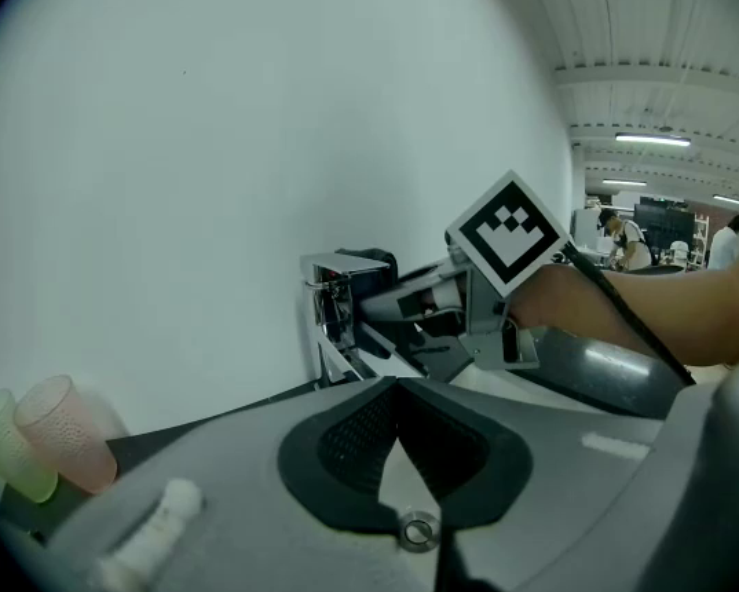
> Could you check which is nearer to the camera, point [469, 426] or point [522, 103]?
point [469, 426]
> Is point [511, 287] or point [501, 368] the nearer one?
point [511, 287]
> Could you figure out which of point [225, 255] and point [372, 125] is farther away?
point [372, 125]
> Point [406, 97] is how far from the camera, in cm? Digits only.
25.2
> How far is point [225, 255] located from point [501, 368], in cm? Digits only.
28.7
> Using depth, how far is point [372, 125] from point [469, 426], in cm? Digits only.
33.8
